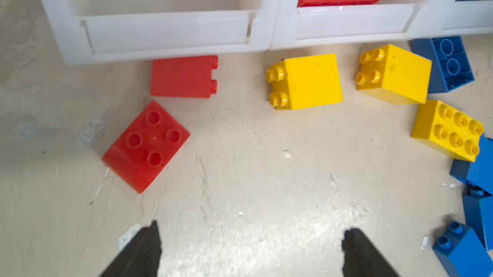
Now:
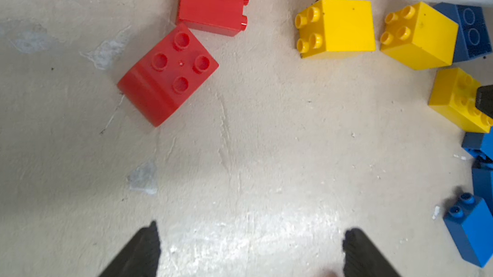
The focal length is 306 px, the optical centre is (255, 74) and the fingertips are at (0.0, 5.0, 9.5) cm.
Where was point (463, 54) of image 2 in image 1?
[440, 88]
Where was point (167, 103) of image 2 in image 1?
[146, 173]
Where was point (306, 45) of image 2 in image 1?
[275, 101]
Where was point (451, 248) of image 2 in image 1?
[443, 276]
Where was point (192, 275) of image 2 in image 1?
out of view
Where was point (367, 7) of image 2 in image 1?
[332, 60]
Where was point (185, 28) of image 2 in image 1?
[156, 106]
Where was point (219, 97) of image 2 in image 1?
[197, 158]
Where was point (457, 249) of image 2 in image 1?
out of view
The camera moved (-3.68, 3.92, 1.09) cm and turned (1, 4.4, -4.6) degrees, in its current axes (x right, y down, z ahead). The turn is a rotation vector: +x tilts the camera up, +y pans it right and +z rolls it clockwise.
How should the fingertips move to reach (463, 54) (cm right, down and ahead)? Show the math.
Match in image 1: (440, 88)
Lens distortion: small
With the camera's turn undone = (440, 88) rotated by (-1, -4.4, 4.6) degrees = (408, 106)
Disparity in x = 408 − 463 = -55 px
Pixels from centre = 408 − 255 = 153 px
Depth = (focal length × move right − pixels from centre × move ahead) / disparity = (306 × (-3.68) − 153 × 1.09) / (-55) = (-1126.08 − 166.77) / (-55) = -1292.85 / (-55) = 23.5 cm
Right of the camera ≈ 16.0 cm
Down from the camera ≈ -1.4 cm
From the fingertips = (right, down, depth) − fingertips = (16.0, -1.4, 23.5) − (0.0, 5.0, 9.5) = (16.0, -6.4, 14.0) cm
Between the fingers? no
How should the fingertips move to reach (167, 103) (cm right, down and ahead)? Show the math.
Match in image 1: (146, 173)
Lens distortion: small
With the camera's turn undone = (146, 173) rotated by (-1, -4.4, 4.6) degrees = (110, 172)
Disparity in y = 172 − 103 = 69 px
Pixels from centre = 172 − 74 = 98 px
Depth = (focal length × move down − pixels from centre × move ahead) / disparity = (306 × 3.92 − 98 × 1.09) / 69 = (1199.52 − 106.82) / 69 = 1092.7 / 69 = 15.8 cm
Right of the camera = (x − centre x) × depth / focal length = (167 − 255) × 15.8 / 306 = -4.5 cm
Down from the camera = (y − centre y) × depth / focal length = (103 − 74) × 15.8 / 306 = 1.5 cm
From the fingertips = (right, down, depth) − fingertips = (-4.5, 1.5, 15.8) − (0.0, 5.0, 9.5) = (-4.5, -3.5, 6.3) cm
Between the fingers? no
